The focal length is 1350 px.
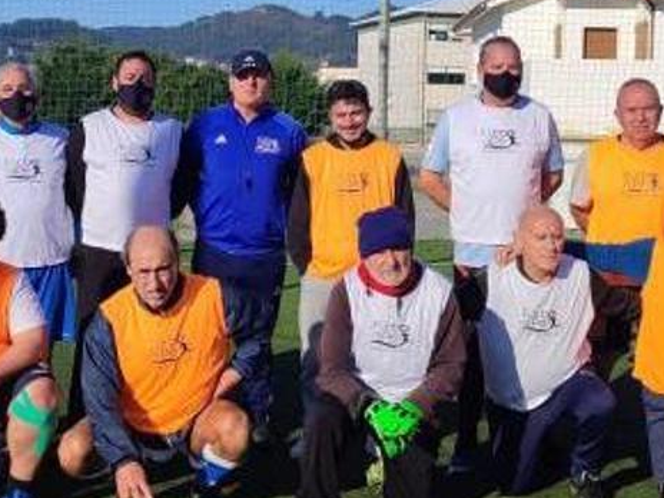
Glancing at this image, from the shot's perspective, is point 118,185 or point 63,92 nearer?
point 118,185

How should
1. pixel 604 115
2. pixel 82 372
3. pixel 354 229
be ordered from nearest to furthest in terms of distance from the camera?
pixel 82 372, pixel 354 229, pixel 604 115

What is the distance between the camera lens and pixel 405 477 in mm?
5029

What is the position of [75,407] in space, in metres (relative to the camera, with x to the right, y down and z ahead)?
(-1.22, 0.75, 6.37)

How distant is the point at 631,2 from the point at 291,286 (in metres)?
27.0

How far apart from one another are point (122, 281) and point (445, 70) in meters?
39.8

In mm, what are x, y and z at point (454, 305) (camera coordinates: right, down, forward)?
(472, 218, 5223)

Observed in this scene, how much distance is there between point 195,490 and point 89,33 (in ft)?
26.9

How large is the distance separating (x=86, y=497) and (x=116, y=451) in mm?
702

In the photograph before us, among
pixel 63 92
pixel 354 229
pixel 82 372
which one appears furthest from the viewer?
pixel 63 92

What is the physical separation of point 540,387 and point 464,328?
0.40 metres

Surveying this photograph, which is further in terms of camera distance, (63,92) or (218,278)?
(63,92)

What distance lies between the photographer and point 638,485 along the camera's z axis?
5.81 m

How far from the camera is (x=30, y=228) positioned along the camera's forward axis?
606cm

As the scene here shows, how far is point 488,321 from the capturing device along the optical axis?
564 centimetres

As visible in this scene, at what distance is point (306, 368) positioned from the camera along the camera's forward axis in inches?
225

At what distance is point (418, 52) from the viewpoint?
60.4 feet

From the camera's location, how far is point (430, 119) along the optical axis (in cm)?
1678

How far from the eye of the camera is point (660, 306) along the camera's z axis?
5522mm

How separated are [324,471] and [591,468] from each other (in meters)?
1.22

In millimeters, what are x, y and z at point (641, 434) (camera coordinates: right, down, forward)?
(1536, 920, 6740)

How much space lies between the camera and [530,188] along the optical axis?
6.43 m
